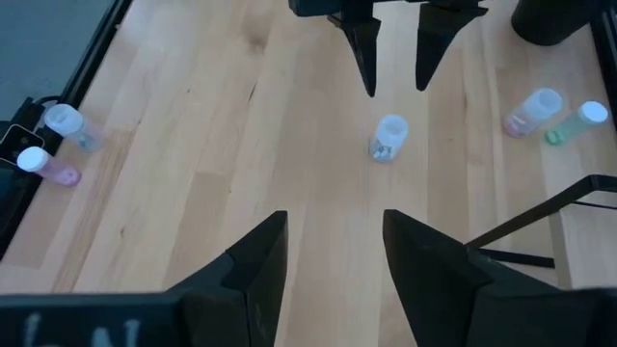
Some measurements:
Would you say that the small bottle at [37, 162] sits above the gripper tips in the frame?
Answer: yes
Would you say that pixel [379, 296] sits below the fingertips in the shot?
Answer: yes
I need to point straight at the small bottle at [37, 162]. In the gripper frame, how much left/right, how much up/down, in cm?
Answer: 29.5 cm to the left, 5.0 cm down
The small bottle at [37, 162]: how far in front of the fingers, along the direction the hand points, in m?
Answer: roughly 0.211 m
